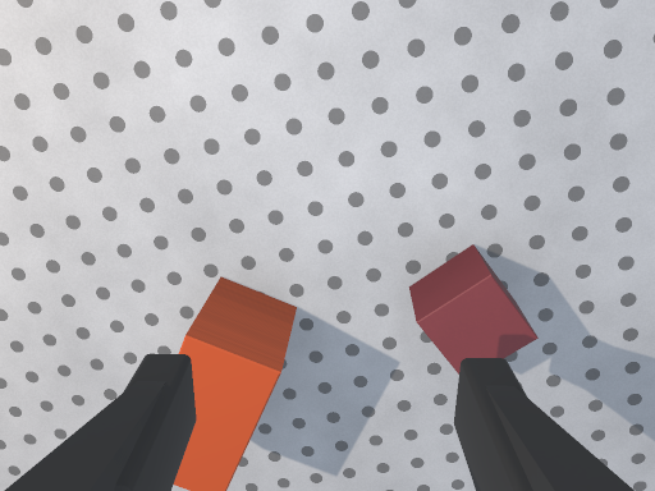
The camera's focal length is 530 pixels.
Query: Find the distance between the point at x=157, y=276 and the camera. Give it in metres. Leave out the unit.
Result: 0.222
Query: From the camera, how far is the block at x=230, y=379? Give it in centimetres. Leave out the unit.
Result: 17.9
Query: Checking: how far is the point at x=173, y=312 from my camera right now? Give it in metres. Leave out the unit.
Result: 0.228
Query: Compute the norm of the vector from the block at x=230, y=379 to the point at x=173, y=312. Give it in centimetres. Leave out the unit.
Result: 6.1
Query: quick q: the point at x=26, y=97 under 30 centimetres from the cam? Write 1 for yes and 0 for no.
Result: 1
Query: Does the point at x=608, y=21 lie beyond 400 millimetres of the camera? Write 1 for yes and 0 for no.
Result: 0
